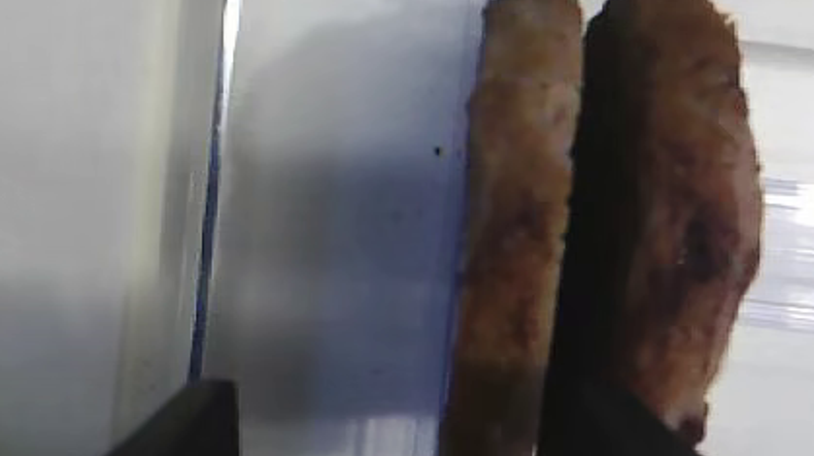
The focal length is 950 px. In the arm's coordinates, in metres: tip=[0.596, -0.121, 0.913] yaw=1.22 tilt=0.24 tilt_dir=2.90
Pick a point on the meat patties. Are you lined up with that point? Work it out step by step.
Meat patties: at (603, 235)
Spot straight below the gripper: (418, 284)
Offset right in the picture ≈ 0.028 m
Offset up in the picture ≈ 0.023 m
Picture right, in the arm's axes = (cos(yaw), sin(yaw)) = (cos(1.22), sin(1.22)) = (0.344, 0.939)
Picture up, in the arm's axes = (-sin(yaw), cos(yaw)) = (-0.939, 0.344)
Move = offset right * picture right + offset up * picture up = 0.028 * (0.344, 0.939) + 0.023 * (-0.939, 0.344) = (-0.012, 0.034) m
Target = tip + move = (0.596, -0.121) + (-0.012, 0.034) = (0.584, -0.087) m
Distance to move = sqrt((-0.012)^2 + 0.034^2) = 0.036 m
Lined up (within 0.02 m)? 0.036 >= 0.02, so no
